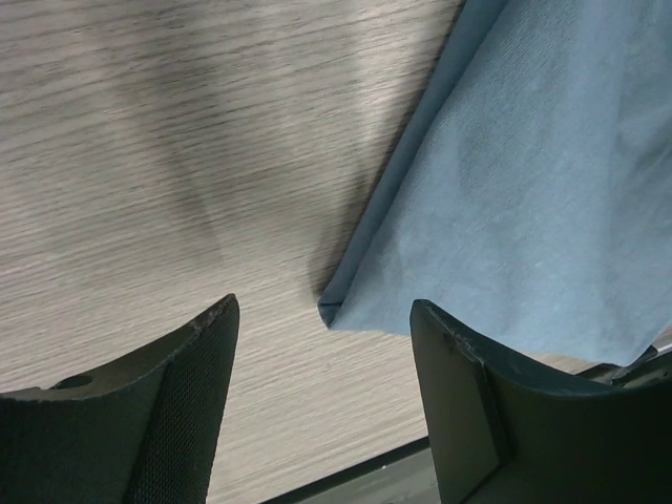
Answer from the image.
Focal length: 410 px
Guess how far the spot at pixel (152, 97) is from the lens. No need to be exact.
12cm
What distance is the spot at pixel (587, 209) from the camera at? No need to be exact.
18cm
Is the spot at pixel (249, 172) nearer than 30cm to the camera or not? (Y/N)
Y
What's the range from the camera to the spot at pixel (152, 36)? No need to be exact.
12cm
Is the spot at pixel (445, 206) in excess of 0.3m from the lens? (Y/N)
N
